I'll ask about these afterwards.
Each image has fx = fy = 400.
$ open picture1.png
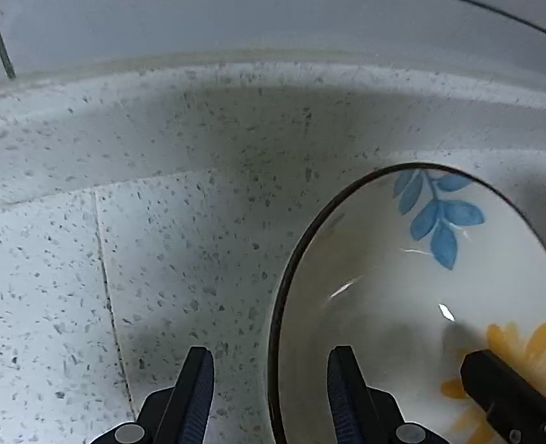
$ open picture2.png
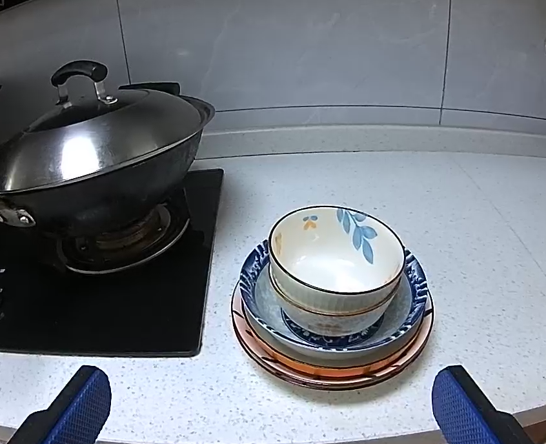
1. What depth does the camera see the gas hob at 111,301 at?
Close to 19.1 in.
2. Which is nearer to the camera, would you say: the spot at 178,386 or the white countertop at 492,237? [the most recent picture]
That's the spot at 178,386.
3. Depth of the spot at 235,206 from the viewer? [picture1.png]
The depth is 7.7 in.
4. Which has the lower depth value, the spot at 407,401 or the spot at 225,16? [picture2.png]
It looks like the spot at 407,401 is nearer.
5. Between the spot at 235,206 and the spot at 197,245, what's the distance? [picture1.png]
About 1.1 in apart.
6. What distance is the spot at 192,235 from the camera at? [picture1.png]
7.3 in from the camera.
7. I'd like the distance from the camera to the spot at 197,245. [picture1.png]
It's 7.2 in away.
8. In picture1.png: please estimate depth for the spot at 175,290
Its depth is about 6.8 in.
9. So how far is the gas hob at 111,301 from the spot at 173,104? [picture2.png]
About 10.9 in apart.
